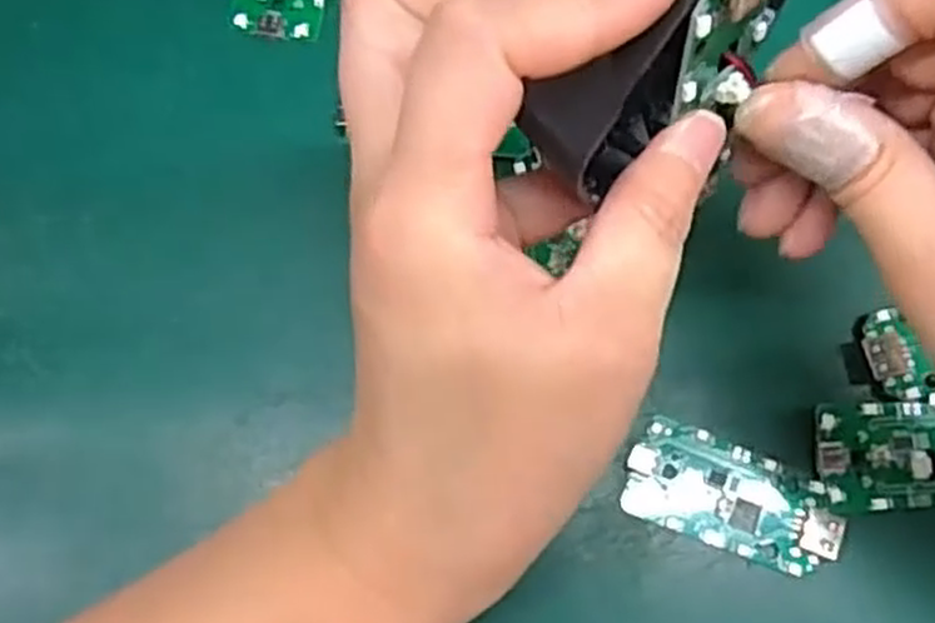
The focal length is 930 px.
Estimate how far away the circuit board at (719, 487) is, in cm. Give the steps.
Edges: (626, 457), (844, 540)
True span ≈ 7.0 cm
Span in the image = √((844 − 626)² + (540 − 457)²) = 233 px
Depth = focal length × true span / span in the image = 930 × 7.0 / 233 = 27.9 cm
